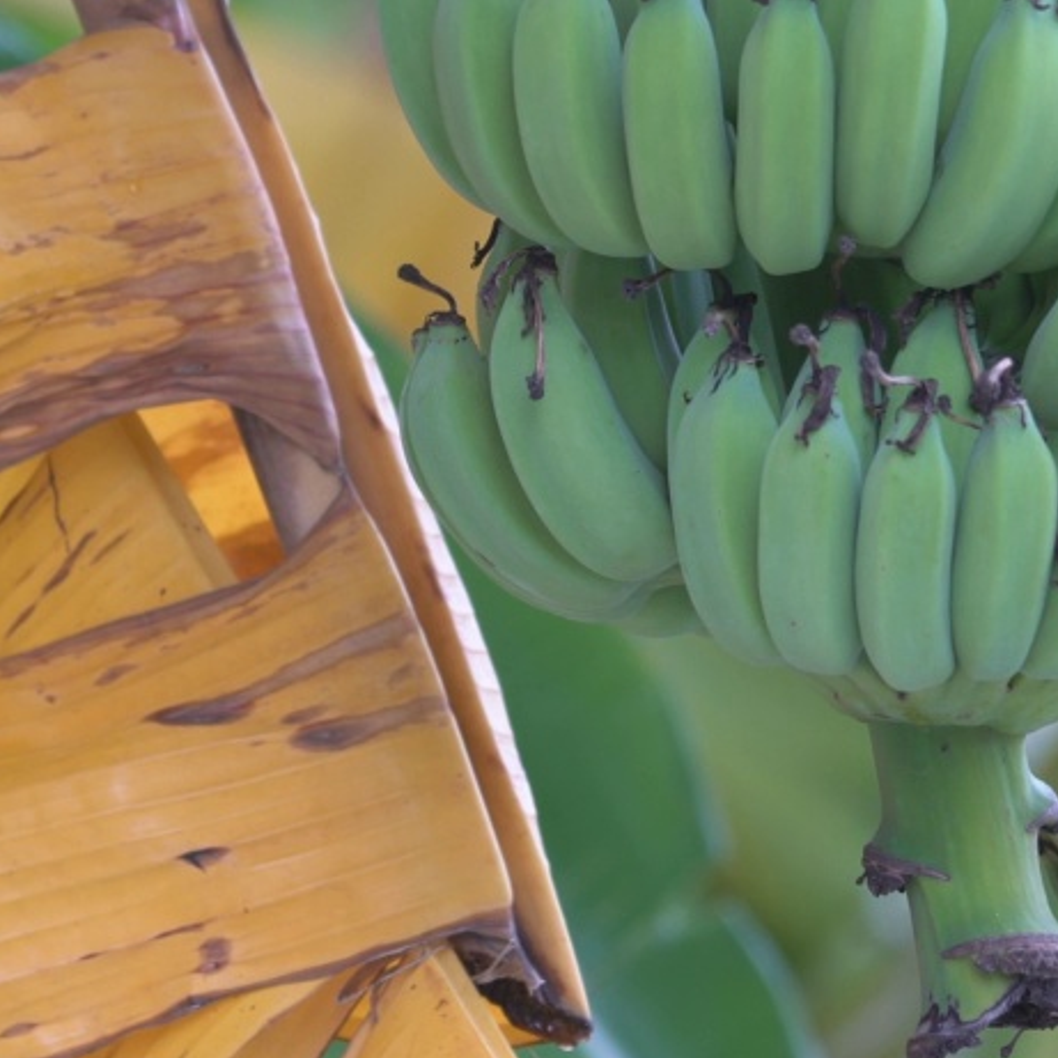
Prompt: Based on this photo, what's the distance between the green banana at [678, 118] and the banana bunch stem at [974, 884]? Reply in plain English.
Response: Roughly 26.0 centimetres in a straight line.

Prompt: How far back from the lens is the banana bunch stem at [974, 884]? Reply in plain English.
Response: Depth: 99.7 centimetres.

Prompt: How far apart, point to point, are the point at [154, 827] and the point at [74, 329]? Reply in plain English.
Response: That's roughly 17.1 centimetres.

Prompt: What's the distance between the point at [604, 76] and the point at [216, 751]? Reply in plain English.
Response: The distance is about 26.7 centimetres.

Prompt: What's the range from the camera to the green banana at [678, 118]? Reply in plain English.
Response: 97.9 centimetres.

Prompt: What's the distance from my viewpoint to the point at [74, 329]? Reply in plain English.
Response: The depth is 107.4 centimetres.

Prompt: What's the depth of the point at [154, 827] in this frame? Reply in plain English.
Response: It's roughly 104.8 centimetres from the lens.

